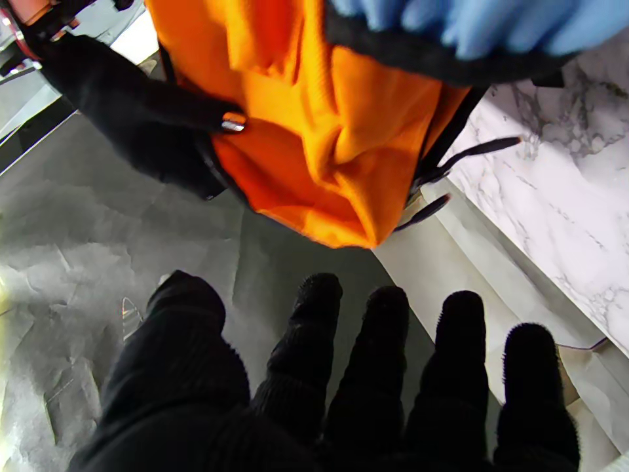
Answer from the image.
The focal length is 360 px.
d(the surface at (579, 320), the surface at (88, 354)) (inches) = 37.2
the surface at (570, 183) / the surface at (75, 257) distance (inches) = 39.4
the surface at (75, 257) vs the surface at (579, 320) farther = surface at (75, 257)
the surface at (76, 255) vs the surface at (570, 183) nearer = surface at (570, 183)
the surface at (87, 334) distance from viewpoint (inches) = 32.1
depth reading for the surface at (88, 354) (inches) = 31.3
